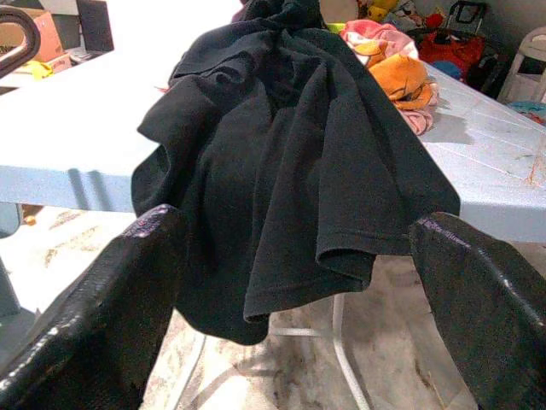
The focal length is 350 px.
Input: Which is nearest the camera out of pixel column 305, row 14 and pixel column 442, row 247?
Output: Between pixel column 305, row 14 and pixel column 442, row 247, the one more in the foreground is pixel column 442, row 247.
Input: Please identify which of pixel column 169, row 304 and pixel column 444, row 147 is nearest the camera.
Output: Of pixel column 169, row 304 and pixel column 444, row 147, the lower depth value goes to pixel column 169, row 304.
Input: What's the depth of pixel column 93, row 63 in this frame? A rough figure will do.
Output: The depth at pixel column 93, row 63 is 24 inches.
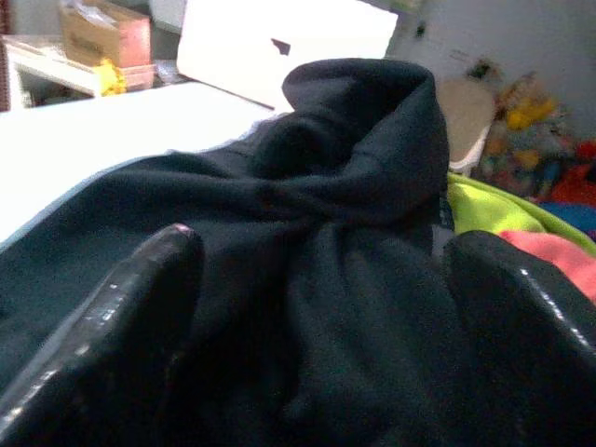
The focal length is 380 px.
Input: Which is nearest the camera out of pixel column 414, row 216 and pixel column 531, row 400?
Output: Between pixel column 414, row 216 and pixel column 531, row 400, the one more in the foreground is pixel column 531, row 400.
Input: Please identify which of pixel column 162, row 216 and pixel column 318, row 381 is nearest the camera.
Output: Of pixel column 162, row 216 and pixel column 318, row 381, the lower depth value goes to pixel column 318, row 381.
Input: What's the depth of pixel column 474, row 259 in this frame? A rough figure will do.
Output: The depth at pixel column 474, row 259 is 3 inches.
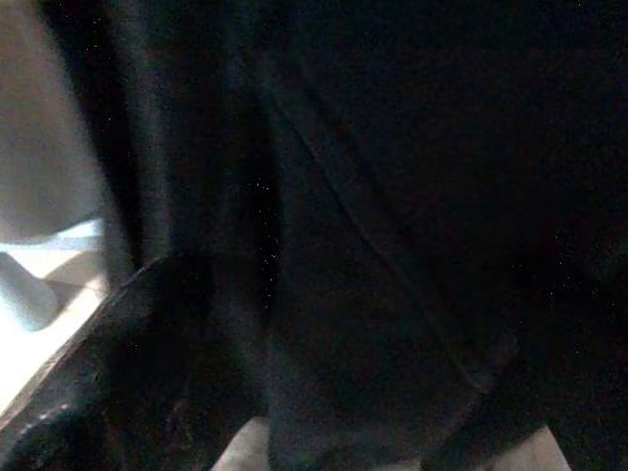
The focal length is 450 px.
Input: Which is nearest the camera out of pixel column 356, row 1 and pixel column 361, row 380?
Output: Between pixel column 356, row 1 and pixel column 361, row 380, the one more in the foreground is pixel column 356, row 1.
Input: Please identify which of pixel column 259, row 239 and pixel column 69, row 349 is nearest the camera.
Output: Of pixel column 259, row 239 and pixel column 69, row 349, the lower depth value goes to pixel column 69, row 349.
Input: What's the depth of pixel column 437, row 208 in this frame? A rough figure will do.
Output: The depth at pixel column 437, row 208 is 3 inches.
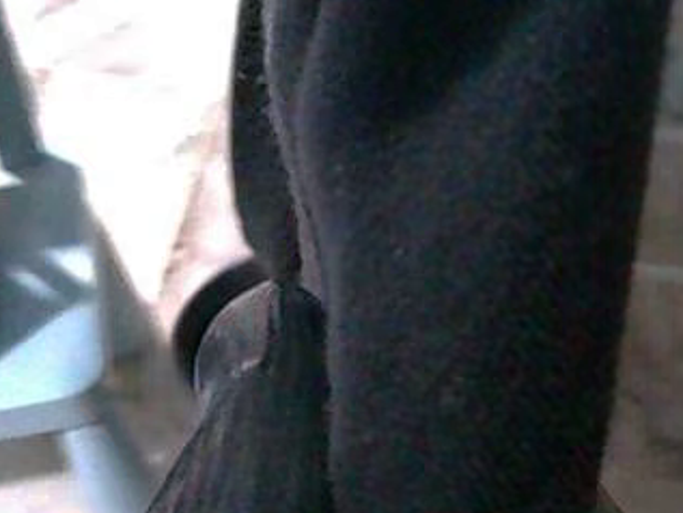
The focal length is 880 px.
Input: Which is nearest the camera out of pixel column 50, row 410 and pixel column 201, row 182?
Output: Between pixel column 50, row 410 and pixel column 201, row 182, the one more in the foreground is pixel column 50, row 410.
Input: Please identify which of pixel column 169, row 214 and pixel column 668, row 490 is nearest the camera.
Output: Of pixel column 169, row 214 and pixel column 668, row 490, the lower depth value goes to pixel column 668, row 490.
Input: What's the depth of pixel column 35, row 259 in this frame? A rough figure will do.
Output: The depth at pixel column 35, row 259 is 27 inches.
